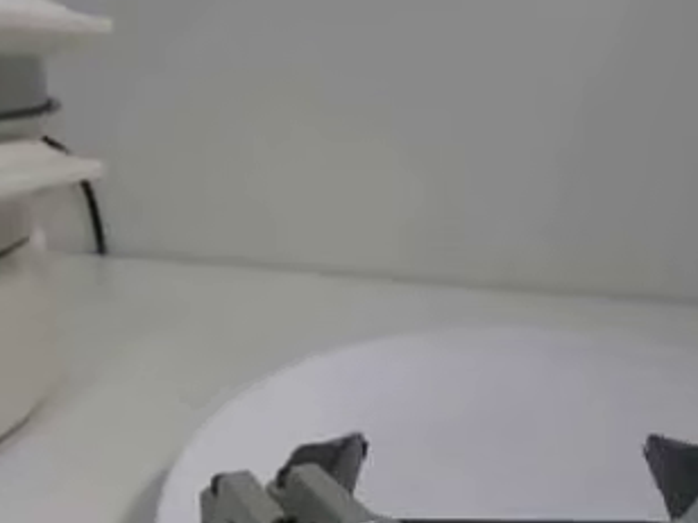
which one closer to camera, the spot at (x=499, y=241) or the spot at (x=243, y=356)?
The spot at (x=243, y=356)

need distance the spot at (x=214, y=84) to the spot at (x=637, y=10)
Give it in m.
0.331 m

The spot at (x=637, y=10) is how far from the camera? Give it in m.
0.520 m

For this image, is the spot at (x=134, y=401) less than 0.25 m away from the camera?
Nope

